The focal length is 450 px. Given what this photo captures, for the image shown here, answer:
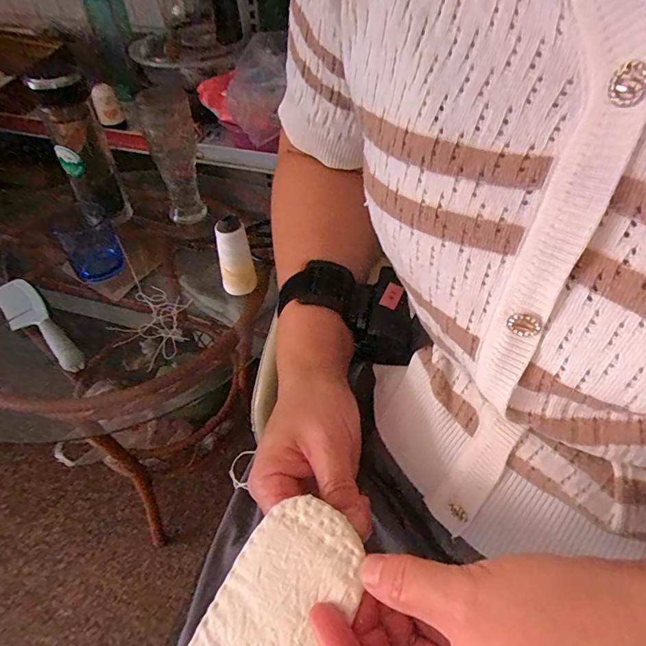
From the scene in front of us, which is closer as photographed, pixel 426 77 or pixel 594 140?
pixel 594 140

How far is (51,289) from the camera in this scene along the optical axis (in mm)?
937

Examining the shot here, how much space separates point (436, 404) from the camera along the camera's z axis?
0.860 ft

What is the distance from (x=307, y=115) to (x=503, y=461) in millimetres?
249

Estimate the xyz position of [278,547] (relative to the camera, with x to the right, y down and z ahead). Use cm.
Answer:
(-2.1, 10.6, 21.2)

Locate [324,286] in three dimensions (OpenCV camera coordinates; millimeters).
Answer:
(1, -25, 317)

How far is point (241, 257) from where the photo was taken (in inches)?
21.83

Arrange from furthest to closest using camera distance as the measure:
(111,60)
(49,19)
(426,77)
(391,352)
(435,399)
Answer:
(49,19), (111,60), (391,352), (435,399), (426,77)

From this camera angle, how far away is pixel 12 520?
917 millimetres

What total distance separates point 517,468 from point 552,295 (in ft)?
0.349

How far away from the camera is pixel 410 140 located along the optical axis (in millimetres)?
188

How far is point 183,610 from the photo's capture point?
0.807 metres

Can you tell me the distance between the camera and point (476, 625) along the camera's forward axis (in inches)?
5.70

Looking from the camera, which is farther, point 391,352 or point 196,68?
point 196,68

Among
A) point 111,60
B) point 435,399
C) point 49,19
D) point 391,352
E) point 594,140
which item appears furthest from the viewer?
point 49,19

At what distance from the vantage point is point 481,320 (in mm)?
192

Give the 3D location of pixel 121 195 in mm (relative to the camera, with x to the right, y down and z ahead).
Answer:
(-334, -211, 744)

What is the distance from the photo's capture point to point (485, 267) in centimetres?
18.3

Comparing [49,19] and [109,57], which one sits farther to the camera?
[49,19]

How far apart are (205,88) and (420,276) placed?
2.521 ft

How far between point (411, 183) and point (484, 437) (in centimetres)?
13.9

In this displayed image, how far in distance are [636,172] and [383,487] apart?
0.229 m

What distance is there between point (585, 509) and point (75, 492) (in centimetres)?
102.9
